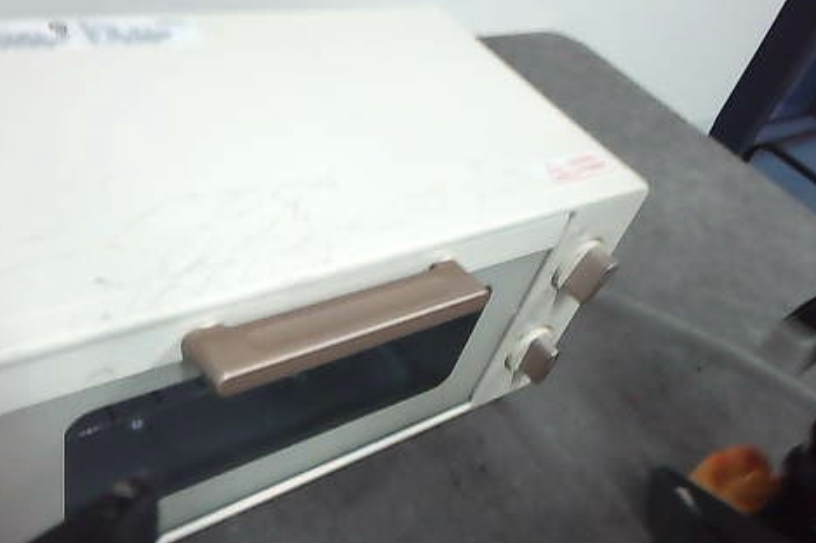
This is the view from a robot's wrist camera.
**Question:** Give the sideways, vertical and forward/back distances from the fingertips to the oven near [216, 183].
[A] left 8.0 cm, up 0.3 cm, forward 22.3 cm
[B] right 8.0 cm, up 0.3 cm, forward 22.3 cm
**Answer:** A

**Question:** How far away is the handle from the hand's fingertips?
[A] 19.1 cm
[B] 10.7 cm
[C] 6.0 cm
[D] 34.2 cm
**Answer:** A

